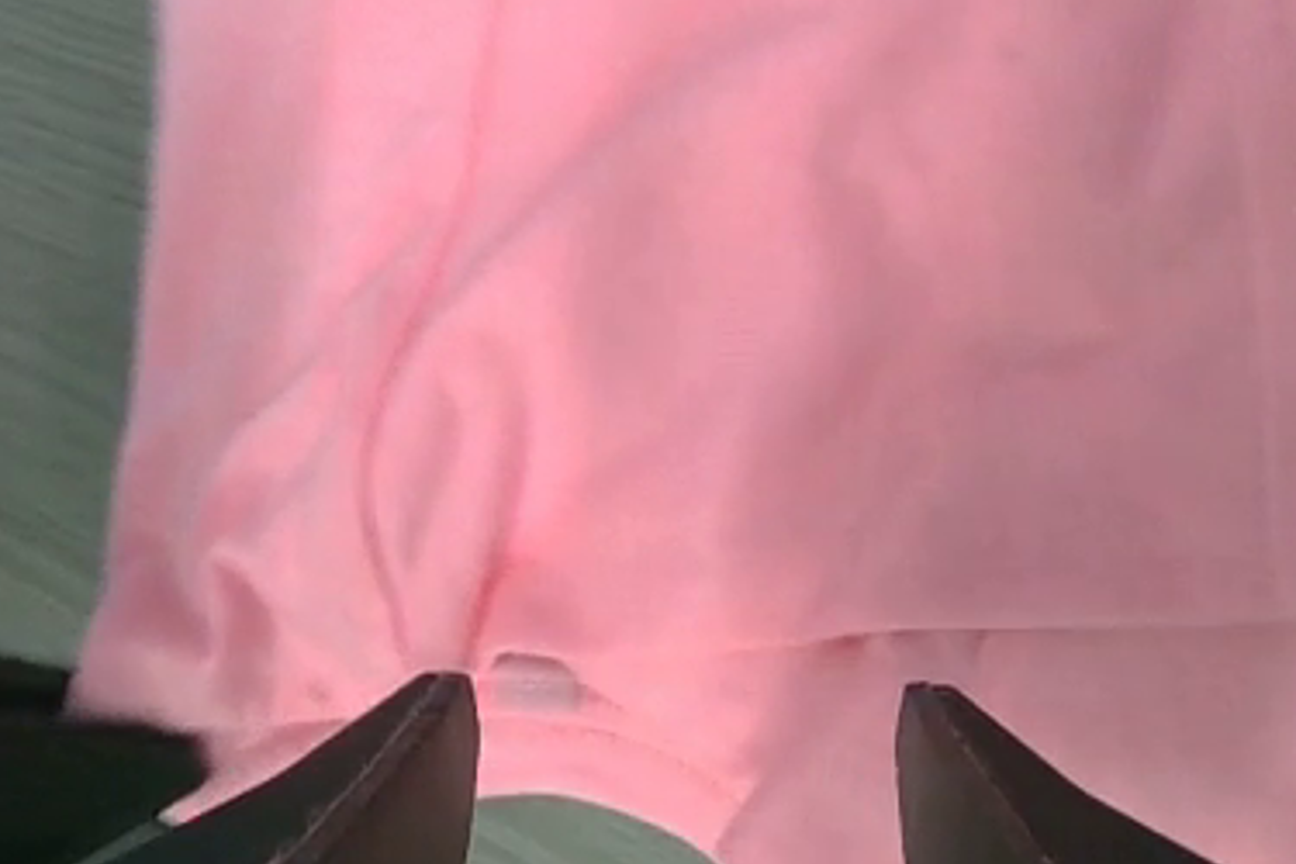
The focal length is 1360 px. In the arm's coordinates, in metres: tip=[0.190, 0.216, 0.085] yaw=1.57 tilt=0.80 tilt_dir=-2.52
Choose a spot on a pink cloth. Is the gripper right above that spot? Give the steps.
Pink cloth: pixel (817, 216)
Where the gripper would land: (917, 569)
Offset right in the image ≈ -0.017 m
Offset up in the image ≈ 0.052 m
Image right, in the arm's axes = (cos(yaw), sin(yaw)) = (cos(1.57), sin(1.57)) = (0.001, 1.000)
Image up, in the arm's axes = (-sin(yaw), cos(yaw)) = (-1.000, 0.001)
Move = offset right × image right + offset up × image up = -0.017 × (0.001, 1.000) + 0.052 × (-1.000, 0.001) = (-0.052, -0.017) m
Goal = tip + move = (0.190, 0.216) + (-0.052, -0.017) = (0.138, 0.199) m
Distance to move = √((-0.052)² + (-0.017)²) = 0.055 m
Lined up (within 0.02 m)? 0.055 ≥ 0.02, so no
